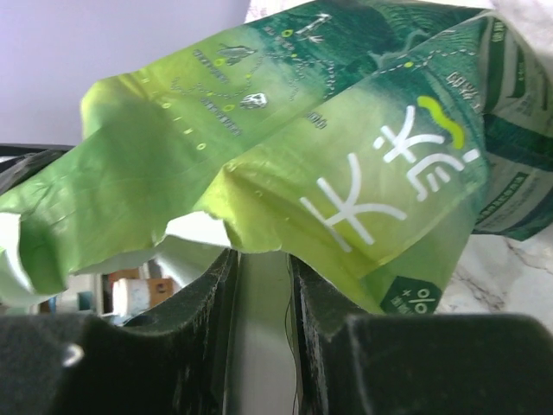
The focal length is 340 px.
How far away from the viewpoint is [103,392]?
0.04 m

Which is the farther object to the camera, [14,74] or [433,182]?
[14,74]

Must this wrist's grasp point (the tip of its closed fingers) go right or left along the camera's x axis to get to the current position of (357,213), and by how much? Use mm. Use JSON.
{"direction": "right", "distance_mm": 33}

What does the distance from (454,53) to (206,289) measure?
0.13 m

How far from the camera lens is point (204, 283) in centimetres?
10.2

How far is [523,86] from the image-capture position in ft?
0.47

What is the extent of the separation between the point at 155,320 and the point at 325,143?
0.08m

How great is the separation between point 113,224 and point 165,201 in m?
0.02

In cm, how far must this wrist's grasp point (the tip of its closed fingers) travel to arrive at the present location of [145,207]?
5.6

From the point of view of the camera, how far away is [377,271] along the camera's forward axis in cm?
11.5

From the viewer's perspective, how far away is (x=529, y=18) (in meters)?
0.20

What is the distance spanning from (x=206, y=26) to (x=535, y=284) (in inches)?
22.65

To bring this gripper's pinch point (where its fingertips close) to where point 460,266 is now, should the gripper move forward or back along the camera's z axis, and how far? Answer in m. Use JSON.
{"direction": "forward", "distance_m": 0.093}

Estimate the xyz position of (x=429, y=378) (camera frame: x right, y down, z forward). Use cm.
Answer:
(1.4, 1.5, 3.0)

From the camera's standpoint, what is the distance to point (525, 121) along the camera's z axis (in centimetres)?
14.8

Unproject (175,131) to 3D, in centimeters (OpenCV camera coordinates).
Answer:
(-5.0, -3.7, 16.3)

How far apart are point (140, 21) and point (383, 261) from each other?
0.57 m

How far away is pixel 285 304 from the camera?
0.401 feet

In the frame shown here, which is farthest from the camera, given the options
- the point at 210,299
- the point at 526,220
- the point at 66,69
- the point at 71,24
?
the point at 66,69

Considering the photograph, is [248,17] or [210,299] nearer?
[210,299]

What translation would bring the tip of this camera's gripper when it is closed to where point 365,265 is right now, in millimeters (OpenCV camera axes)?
(35, 0, -34)

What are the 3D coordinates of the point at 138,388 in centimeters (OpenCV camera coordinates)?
(-2.0, 2.6, 4.8)

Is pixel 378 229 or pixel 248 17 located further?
pixel 248 17

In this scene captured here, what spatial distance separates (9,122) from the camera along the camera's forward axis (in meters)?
0.55

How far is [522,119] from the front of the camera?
0.482ft

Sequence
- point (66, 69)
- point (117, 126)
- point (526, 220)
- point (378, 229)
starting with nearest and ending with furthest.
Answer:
1. point (378, 229)
2. point (117, 126)
3. point (526, 220)
4. point (66, 69)

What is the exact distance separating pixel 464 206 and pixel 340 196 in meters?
0.05
